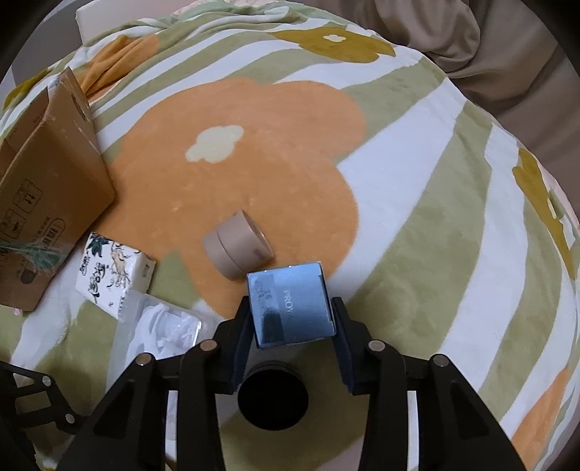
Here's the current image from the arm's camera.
**From the camera's view, which side of the black jar located at <272, 395> should you push, left or right, to slide it toward the tissue pack located at <112, 272>?**
right

**Suppose the tissue pack located at <112, 272> gets bumped rightward in the photo. Does that move it toward the centre?**
yes

